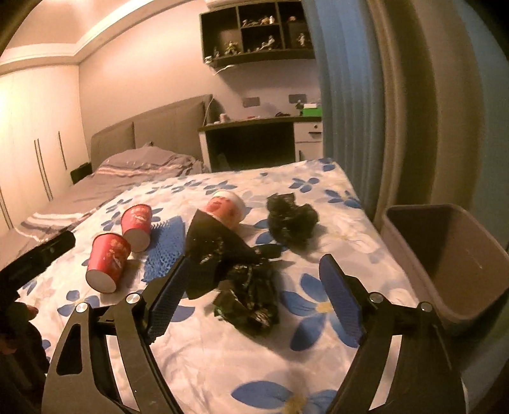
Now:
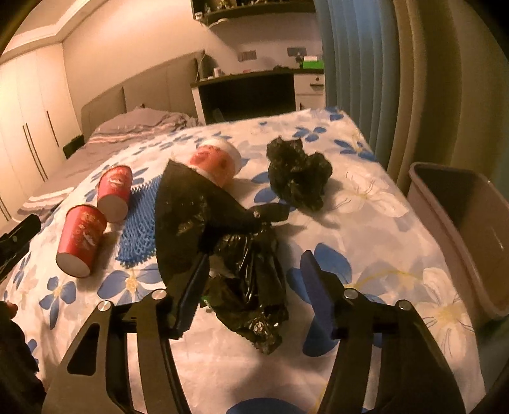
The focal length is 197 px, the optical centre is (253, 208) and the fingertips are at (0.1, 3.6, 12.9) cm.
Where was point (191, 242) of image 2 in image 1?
[211, 268]
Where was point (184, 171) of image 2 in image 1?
[207, 217]
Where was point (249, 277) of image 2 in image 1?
[252, 293]
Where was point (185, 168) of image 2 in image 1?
[207, 215]
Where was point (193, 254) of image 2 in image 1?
[212, 277]
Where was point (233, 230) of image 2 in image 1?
[241, 261]
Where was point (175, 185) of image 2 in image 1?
[201, 228]
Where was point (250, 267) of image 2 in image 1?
[252, 286]
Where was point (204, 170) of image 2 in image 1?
[217, 216]
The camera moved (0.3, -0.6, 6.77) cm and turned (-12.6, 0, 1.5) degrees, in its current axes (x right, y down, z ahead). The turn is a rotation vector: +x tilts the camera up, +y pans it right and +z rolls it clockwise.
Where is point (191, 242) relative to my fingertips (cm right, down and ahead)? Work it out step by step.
In image 1: (211, 268)
Lens distortion: small
Corrected for the turn = (211, 268) rotated by (12.6, 0, -1.5) degrees = (214, 224)
Parallax in x = 214 - 191 = 23 px
Pixels from centre = 214 - 253 = -39 px
Depth = (focal length * move right - pixels from centre * move ahead) / parallax = (197 * 0.3 - (-39) * 6.77) / 23 = (59.1 - (-264.03)) / 23 = 323.13 / 23 = 14.0 cm
Right of the camera ≈ -4.6 cm
Down from the camera ≈ 2.5 cm
Offset = (right, down, depth) - fingertips = (-4.6, 2.5, 14.0) - (0.1, 3.6, 12.9) = (-4.7, -1.1, 1.1) cm
Between the fingers? maybe
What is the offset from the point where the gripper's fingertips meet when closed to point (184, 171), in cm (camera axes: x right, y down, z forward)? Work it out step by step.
In image 1: (207, 217)
Lens distortion: too large to triangulate
Depth ≈ 14.6 cm
Right of the camera ≈ -5.4 cm
Down from the camera ≈ -2.9 cm
Offset = (right, down, depth) - fingertips = (-5.4, -2.9, 14.6) - (0.1, 3.6, 12.9) = (-5.5, -6.5, 1.7) cm
Between the fingers? no
